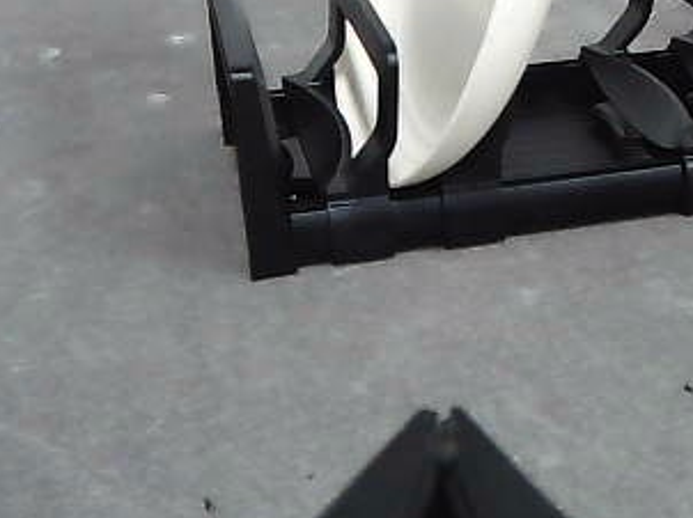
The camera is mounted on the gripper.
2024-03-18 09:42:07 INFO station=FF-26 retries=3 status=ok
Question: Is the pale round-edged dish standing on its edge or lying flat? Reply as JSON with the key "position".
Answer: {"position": "standing on its edge"}

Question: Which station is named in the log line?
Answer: FF-26

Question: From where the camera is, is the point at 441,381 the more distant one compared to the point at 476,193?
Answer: No

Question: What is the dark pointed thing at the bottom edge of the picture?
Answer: The gripper's fingertips

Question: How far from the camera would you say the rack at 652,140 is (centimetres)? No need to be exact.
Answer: 41 centimetres

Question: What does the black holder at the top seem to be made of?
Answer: It seems to be made of black plastic.

